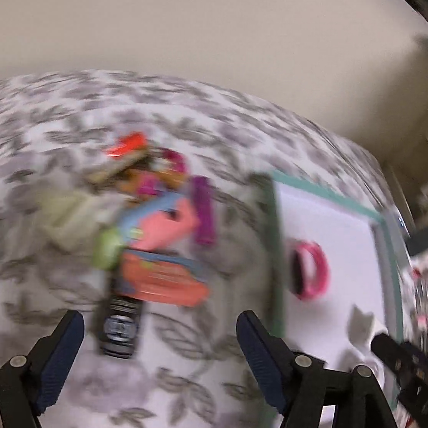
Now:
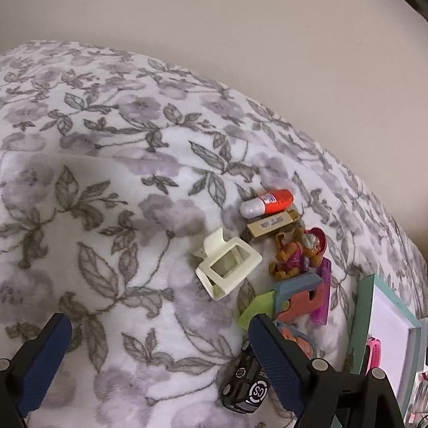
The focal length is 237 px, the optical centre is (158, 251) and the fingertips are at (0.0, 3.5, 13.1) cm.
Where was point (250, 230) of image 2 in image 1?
[89, 180]
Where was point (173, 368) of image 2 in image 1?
[46, 323]
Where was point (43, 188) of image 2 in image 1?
out of view
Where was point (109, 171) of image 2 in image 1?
out of view
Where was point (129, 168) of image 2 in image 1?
out of view
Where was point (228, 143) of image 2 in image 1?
[80, 117]
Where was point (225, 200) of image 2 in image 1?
[73, 166]
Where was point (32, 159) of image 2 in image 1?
out of view
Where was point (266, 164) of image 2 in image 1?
[120, 119]
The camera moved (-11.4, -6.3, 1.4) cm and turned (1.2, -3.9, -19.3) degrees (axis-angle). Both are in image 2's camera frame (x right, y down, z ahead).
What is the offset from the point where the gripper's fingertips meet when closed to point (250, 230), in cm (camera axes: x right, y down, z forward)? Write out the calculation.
Match in image 1: (89, 180)
Lens distortion: small
Without the rotation = (89, 180) rotated by (-1.2, 3.9, 19.3) degrees = (132, 170)
Disparity in x = 132 - 250 = -118 px
Pixels from centre = 132 - 158 = -26 px
Depth = (focal length * move right - pixels from centre * move ahead) / disparity = (237 * (-11.4) - (-26) * 1.4) / (-118) = (-2701.8 - (-36.4)) / (-118) = -2665.4 / (-118) = 22.6 cm
Right of the camera ≈ 9.2 cm
Down from the camera ≈ -2.0 cm
Offset = (right, down, depth) - fingertips = (9.2, -2.0, 22.6) - (0.0, 3.5, 13.1) = (9.2, -5.5, 9.5) cm
Would the fingertips close on that exact spot? no
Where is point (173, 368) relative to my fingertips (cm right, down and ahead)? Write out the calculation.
Match in image 1: (46, 323)
Lens distortion: too large to triangulate
Estimated depth ≈ 17.6 cm
Right of the camera ≈ 1.2 cm
Down from the camera ≈ 9.6 cm
Offset = (right, down, depth) - fingertips = (1.2, 9.6, 17.6) - (0.0, 3.5, 13.1) = (1.2, 6.1, 4.5) cm
Would the fingertips close on that exact spot? no
